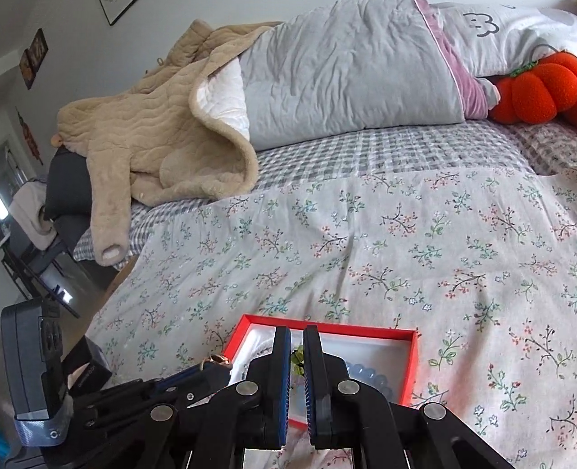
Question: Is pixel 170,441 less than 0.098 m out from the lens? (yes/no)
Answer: yes

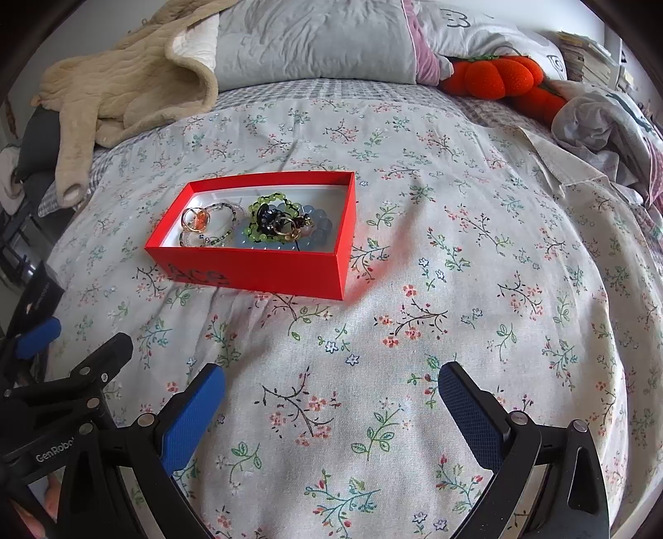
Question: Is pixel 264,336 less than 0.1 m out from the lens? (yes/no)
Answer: no

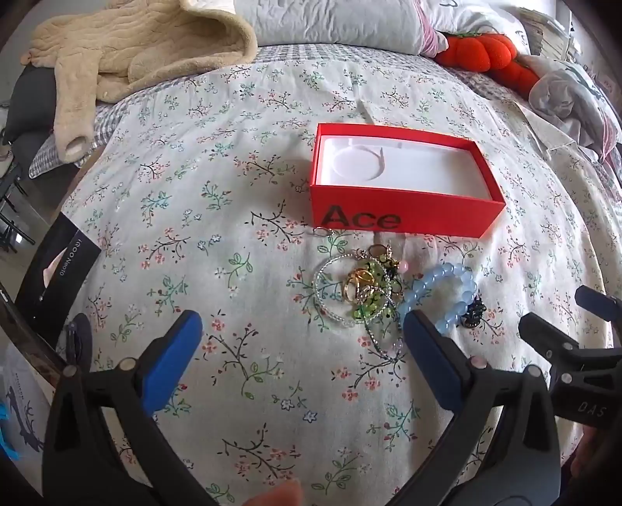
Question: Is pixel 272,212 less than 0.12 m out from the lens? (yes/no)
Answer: no

